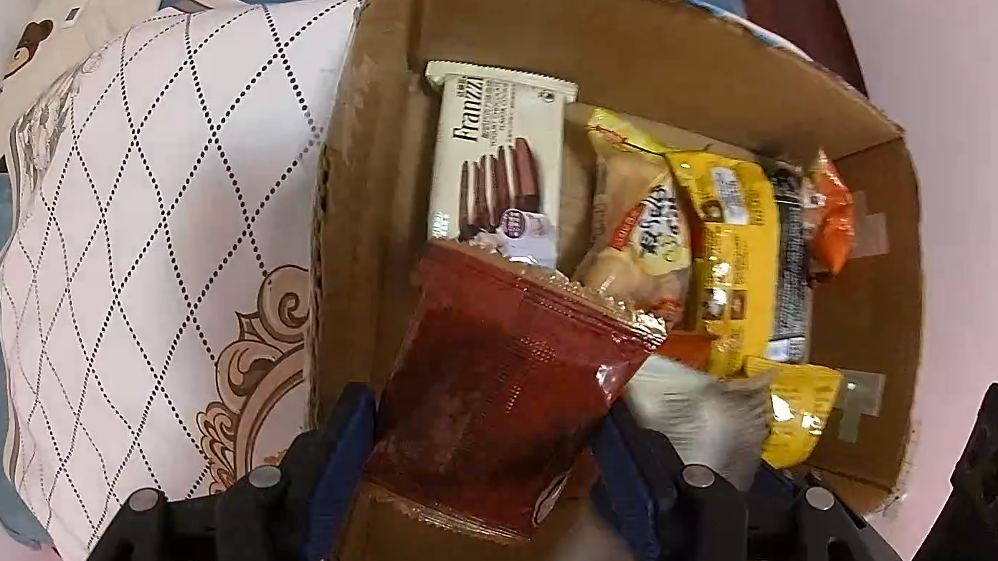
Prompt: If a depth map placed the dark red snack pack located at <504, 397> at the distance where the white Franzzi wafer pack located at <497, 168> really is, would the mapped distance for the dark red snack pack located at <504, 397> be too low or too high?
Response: too high

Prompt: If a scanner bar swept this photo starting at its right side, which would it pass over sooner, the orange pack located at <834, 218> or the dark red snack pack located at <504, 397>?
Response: the orange pack

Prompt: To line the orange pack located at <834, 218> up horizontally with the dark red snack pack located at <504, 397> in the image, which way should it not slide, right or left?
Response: right

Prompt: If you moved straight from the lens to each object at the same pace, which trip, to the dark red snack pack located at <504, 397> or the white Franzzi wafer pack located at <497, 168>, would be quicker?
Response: the dark red snack pack

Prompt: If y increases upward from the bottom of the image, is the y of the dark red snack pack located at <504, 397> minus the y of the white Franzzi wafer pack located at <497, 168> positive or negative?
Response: negative

